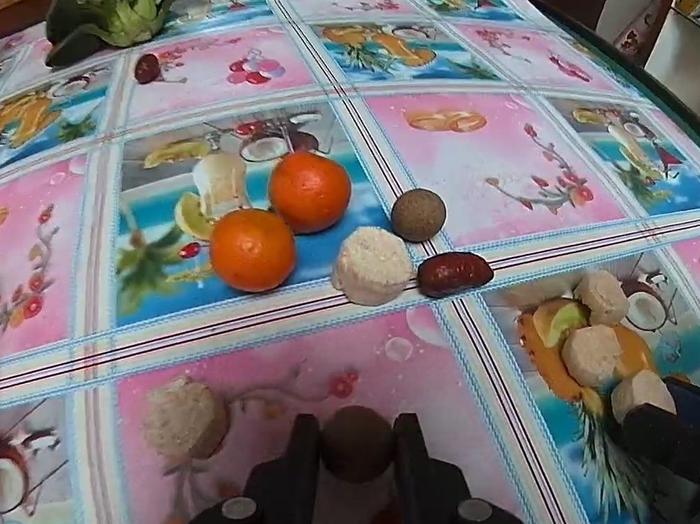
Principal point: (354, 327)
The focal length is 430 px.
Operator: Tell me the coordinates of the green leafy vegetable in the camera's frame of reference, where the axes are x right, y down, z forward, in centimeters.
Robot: (-19.9, -25.8, 24.6)
